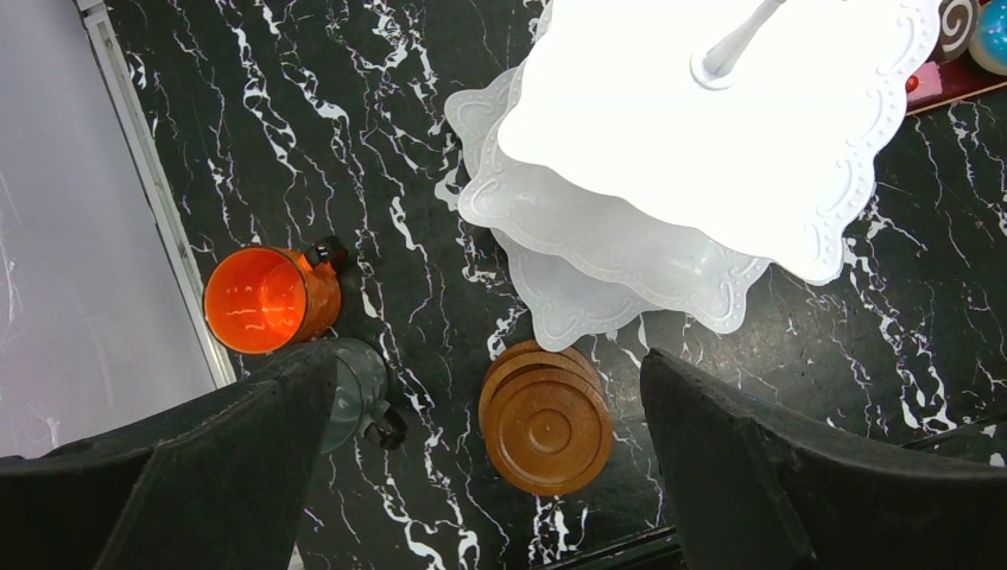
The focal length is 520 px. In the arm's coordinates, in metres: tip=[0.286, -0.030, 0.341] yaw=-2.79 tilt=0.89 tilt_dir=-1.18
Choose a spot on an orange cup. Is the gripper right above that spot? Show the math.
Orange cup: at (271, 299)
Going straight down, the gripper lands at: (508, 312)
Gap right in the picture ≈ -0.222 m
Gap up in the picture ≈ 0.012 m
Picture right, in the arm's axes = (cos(yaw), sin(yaw)) = (cos(-2.79), sin(-2.79)) = (-0.939, -0.344)
Picture up, in the arm's axes = (-sin(yaw), cos(yaw)) = (0.344, -0.939)
Move = gap right * picture right + gap up * picture up = -0.222 * (-0.939, -0.344) + 0.012 * (0.344, -0.939) = (0.213, 0.065) m
New position = tip + move = (0.286, -0.030) + (0.213, 0.065) = (0.499, 0.035) m
Distance to move = sqrt(0.213^2 + 0.065^2) = 0.223 m
Lined up (within 0.02 m)? 0.223 >= 0.02, so no
